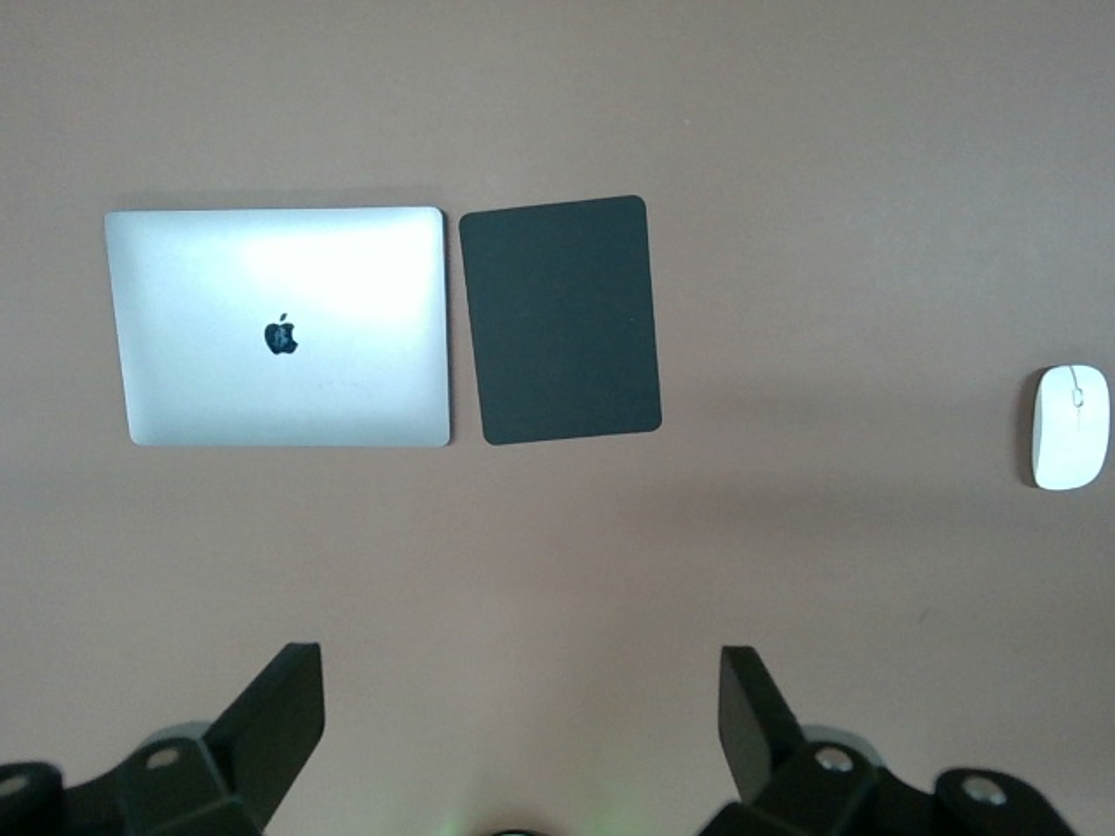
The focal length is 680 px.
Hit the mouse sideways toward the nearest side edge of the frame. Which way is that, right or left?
Right.

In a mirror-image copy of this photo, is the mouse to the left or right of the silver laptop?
Left.

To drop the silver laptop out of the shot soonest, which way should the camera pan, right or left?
Right.

